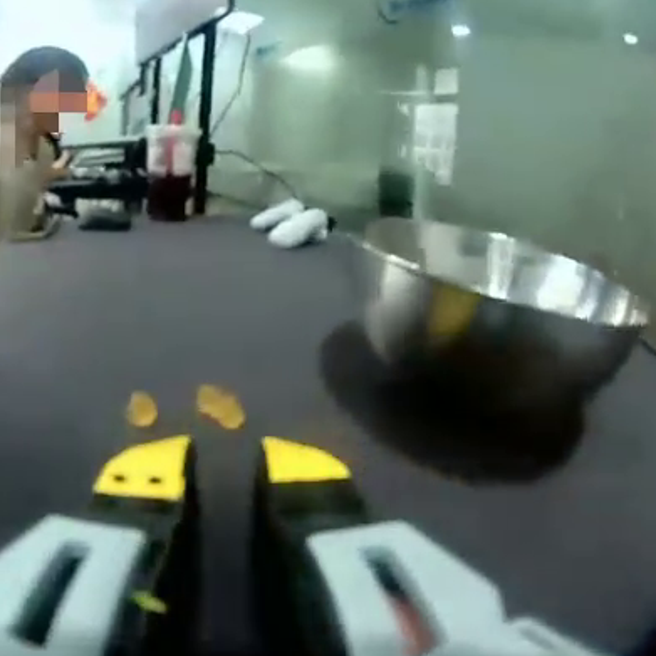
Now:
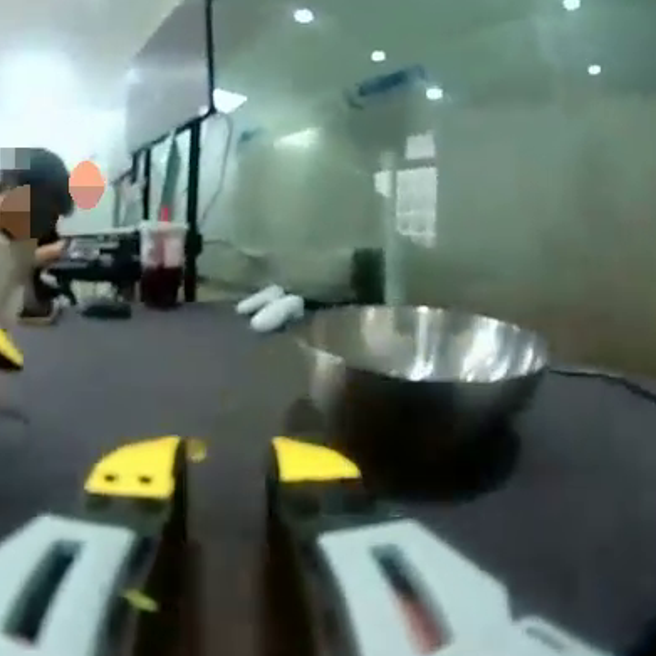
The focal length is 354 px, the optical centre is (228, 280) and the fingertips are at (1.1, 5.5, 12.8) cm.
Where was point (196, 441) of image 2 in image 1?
[218, 384]
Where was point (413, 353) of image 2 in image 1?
[485, 277]
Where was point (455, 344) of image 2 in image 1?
[527, 278]
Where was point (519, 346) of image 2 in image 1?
[604, 293]
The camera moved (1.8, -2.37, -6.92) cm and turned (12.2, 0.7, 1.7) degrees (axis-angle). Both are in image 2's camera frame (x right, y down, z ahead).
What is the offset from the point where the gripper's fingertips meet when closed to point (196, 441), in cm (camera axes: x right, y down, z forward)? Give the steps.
Match in image 1: (218, 384)
Lens distortion: too large to triangulate
Depth ≈ 24.7 cm
Right of the camera ≈ -2.4 cm
Down from the camera ≈ 12.1 cm
From the fingertips = (right, down, depth) − fingertips = (-2.4, 12.1, 24.7) − (1.1, 5.5, 12.8) = (-3.5, 6.6, 11.9) cm
Between the fingers? no
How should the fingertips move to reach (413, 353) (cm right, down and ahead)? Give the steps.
Match in image 1: (485, 277)
Lens distortion: too large to triangulate
Depth ≈ 28.2 cm
Right of the camera ≈ 16.6 cm
Down from the camera ≈ 6.5 cm
From the fingertips = (right, down, depth) − fingertips = (16.6, 6.5, 28.2) − (1.1, 5.5, 12.8) = (15.5, 1.0, 15.4) cm
Between the fingers? no
